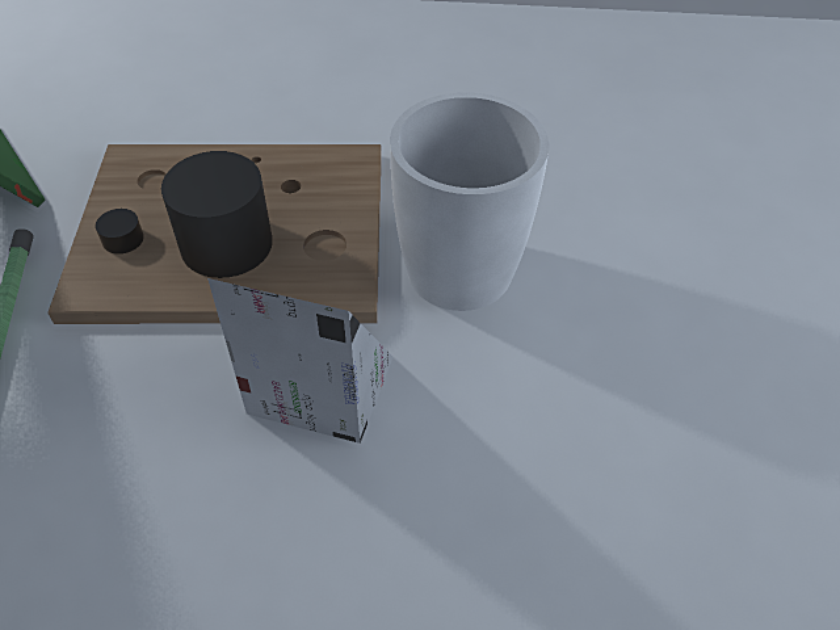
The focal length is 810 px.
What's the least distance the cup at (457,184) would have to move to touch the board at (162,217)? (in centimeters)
about 1.4 centimetres
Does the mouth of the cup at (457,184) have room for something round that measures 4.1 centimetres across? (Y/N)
Y
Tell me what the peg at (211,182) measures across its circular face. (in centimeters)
about 5.0 centimetres
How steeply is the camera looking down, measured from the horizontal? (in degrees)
about 51 degrees
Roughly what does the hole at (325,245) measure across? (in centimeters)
about 2.4 centimetres
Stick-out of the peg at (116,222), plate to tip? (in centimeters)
about 1.3 centimetres
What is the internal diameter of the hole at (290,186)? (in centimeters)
about 1.2 centimetres
